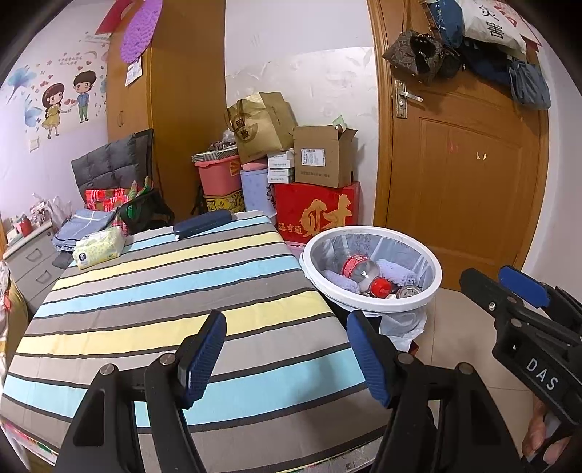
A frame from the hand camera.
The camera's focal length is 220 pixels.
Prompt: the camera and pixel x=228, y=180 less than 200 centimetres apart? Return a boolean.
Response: true

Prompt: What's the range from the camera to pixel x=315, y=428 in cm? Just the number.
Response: 14

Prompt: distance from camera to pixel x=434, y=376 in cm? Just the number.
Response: 6

